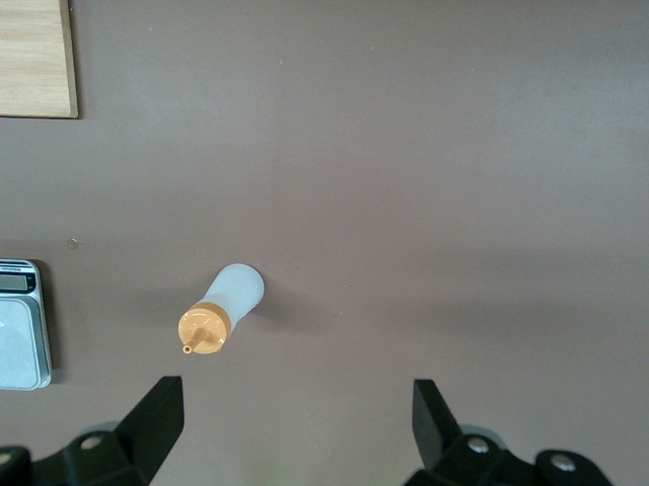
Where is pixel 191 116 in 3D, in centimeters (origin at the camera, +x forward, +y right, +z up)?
(52.4, -18.2, 17.2)

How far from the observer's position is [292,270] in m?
0.563

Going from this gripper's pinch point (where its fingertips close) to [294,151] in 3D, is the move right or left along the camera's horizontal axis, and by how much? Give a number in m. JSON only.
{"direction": "left", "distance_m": 0.033}

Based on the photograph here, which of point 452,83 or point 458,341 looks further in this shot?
point 458,341

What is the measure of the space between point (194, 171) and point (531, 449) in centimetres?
65.9

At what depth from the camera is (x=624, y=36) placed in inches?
18.89

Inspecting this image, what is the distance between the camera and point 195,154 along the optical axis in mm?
535

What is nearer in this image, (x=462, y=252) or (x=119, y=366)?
(x=462, y=252)

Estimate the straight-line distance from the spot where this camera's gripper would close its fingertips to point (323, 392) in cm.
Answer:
47.0

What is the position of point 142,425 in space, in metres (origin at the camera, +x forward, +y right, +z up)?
(0.116, -0.055, -0.054)

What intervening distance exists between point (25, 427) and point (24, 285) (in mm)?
262

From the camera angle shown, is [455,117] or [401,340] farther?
[401,340]

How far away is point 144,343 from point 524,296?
569 millimetres

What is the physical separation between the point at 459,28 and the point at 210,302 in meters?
0.447

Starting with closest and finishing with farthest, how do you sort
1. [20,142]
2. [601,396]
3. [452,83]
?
[452,83] → [20,142] → [601,396]

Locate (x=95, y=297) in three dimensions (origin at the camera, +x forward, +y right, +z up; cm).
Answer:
(58.7, -34.8, -7.9)

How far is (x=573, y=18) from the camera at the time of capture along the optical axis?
0.478 metres

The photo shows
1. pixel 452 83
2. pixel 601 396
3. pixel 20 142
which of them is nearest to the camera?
pixel 452 83

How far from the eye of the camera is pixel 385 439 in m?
0.616

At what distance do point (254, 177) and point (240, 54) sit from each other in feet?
0.521

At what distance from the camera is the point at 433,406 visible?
12.5 cm

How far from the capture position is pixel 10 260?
560 mm

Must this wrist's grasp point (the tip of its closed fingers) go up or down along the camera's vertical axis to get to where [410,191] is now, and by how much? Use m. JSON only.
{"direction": "up", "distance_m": 0.131}

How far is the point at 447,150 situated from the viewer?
1.698ft

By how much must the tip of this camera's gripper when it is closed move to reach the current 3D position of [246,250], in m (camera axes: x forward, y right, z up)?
(0.396, -0.103, 0.051)

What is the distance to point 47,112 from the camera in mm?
524

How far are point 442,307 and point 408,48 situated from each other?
35.3cm
